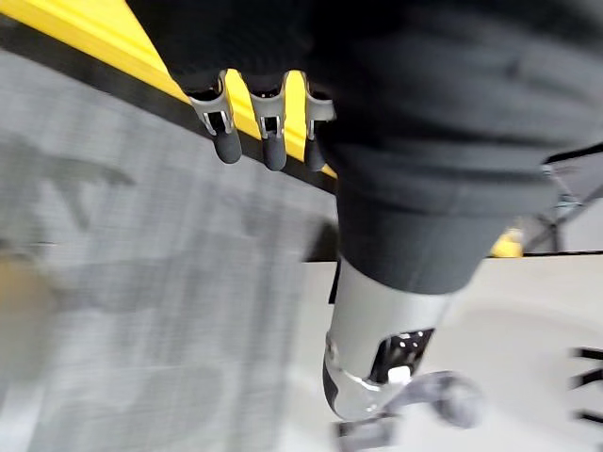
the surface at [470, 272] to the surface at [448, 266] straight line: 10 mm.
3D dist the surface at [332, 159] to the surface at [263, 68]: 26 mm.
3D distance between the surface at [208, 50] and the surface at [383, 298]: 69 mm.
the surface at [263, 68] distance from lens: 64 mm.
viewer distance to the surface at [208, 50]: 63 mm.
farther from camera (the surface at [470, 272] vs the surface at [431, 113]): The surface at [470, 272].
the surface at [383, 298] distance from lens: 69 mm.
